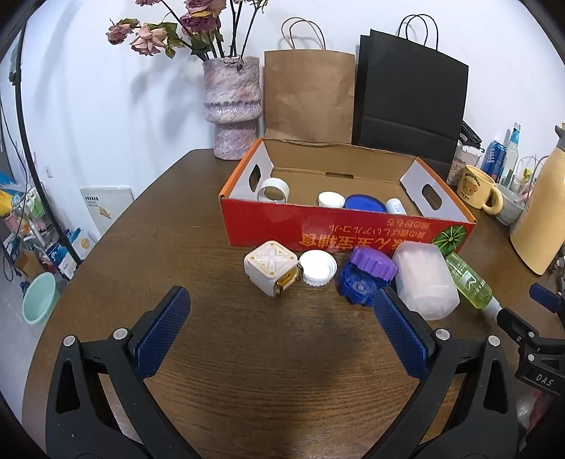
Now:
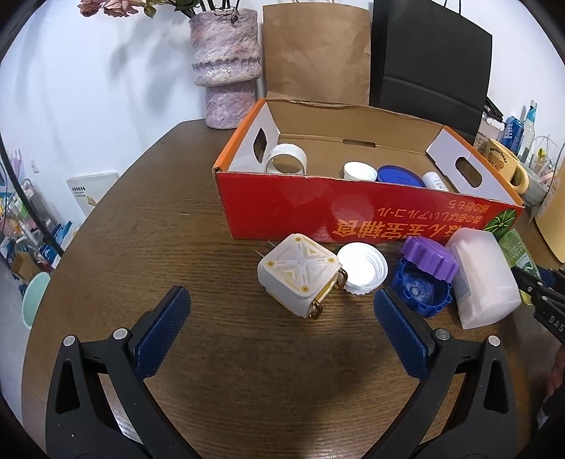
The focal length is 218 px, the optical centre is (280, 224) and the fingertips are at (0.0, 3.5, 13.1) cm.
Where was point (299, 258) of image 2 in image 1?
[270, 255]
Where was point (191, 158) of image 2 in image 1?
[200, 183]
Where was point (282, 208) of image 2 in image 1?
[265, 225]
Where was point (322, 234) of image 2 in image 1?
[293, 244]
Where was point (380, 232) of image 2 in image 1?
[334, 243]
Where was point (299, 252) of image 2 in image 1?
[271, 252]
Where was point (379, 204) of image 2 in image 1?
[334, 223]
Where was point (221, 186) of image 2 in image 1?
[224, 208]
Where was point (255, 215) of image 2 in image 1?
[246, 228]
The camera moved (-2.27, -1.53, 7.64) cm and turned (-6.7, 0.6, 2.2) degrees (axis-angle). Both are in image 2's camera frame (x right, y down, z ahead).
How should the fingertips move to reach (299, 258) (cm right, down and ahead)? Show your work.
In image 1: (270, 255)
Lens distortion: small
With the camera's turn undone = (270, 255) rotated by (6.7, -0.6, -2.2) degrees = (269, 230)
Shift in x = 269 - 299 = -30 px
Pixels from centre = 269 - 280 = -11 px
Depth = (focal length * move right - pixels from centre * move ahead) / shift = (218 * (-2.27) - (-11) * 7.64) / (-30) = (-494.86 - (-84.04)) / (-30) = -410.82 / (-30) = 13.7 cm
Right of the camera = (x - centre x) * depth / focal length = (299 - 280) * 13.7 / 218 = 1.2 cm
Down from the camera = (y - centre y) * depth / focal length = (258 - 224) * 13.7 / 218 = 2.1 cm
Offset = (right, down, depth) - fingertips = (1.2, 2.1, 13.7) - (0.0, 3.5, 13.1) = (1.2, -1.4, 0.6) cm
Would closing now pinch that exact spot? maybe
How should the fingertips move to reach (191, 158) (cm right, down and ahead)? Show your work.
In image 1: (200, 183)
Lens distortion: small
With the camera's turn undone = (200, 183) rotated by (6.7, -0.6, -2.2) degrees = (193, 159)
Shift in x = 193 - 191 = 2 px, too small to triangulate
Depth ~ 30.0 cm
Right of the camera ~ -13.6 cm
Down from the camera ~ -9.9 cm
Offset = (right, down, depth) - fingertips = (-13.6, -9.9, 30.0) - (0.0, 3.5, 13.1) = (-13.6, -13.4, 16.9) cm
Would closing now pinch that exact spot? no
